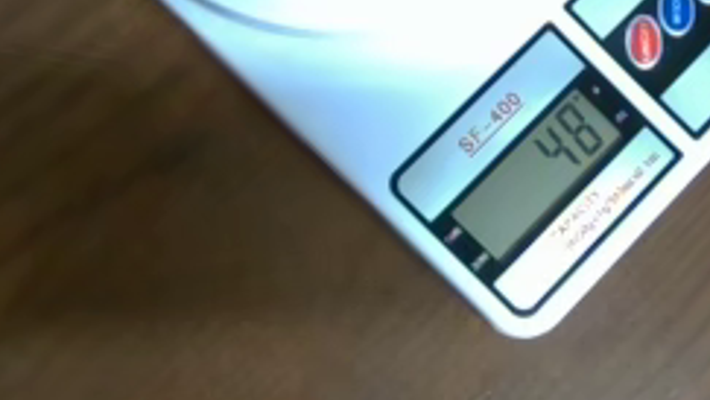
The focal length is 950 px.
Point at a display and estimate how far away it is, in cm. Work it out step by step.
Pixel: (571, 138)
Edge pixels: (474, 237), (600, 111)
Apparent span = sqrt((600 - 474)**2 + (237 - 111)**2) = 178 px
Actual span ~ 5.1 cm
Distance = focal length * actual span / apparent span = 950 * 5.1 / 178 = 27.2 cm
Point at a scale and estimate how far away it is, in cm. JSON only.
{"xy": [521, 74], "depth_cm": 27.2}
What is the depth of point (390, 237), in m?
0.282
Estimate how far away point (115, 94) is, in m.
0.286
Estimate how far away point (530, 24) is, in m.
0.274
